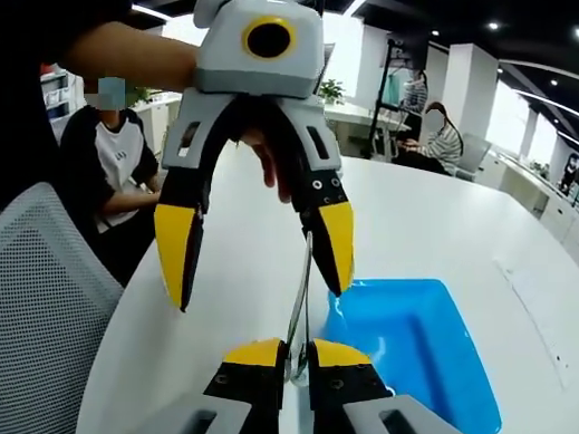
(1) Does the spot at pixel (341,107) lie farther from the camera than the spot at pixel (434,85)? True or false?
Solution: false
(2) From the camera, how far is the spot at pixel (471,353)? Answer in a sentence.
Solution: The spot at pixel (471,353) lies at roughly 0.13 meters from the camera.
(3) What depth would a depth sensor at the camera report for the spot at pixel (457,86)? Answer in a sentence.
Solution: The camera's distance to the spot at pixel (457,86) comes out to 2.76 meters.
